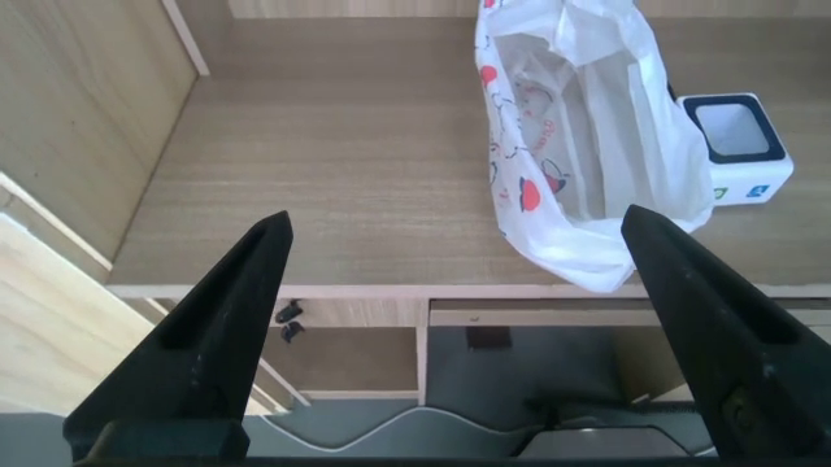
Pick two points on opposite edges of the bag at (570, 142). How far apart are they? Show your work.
True size ≈ 19.0 cm
Edge pixels: (489, 152), (696, 128)
Apparent size = √((696 - 489)² + (152 - 128)²) = 208 px
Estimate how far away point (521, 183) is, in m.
0.374
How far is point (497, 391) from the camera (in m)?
1.052
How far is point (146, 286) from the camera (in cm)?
41.2
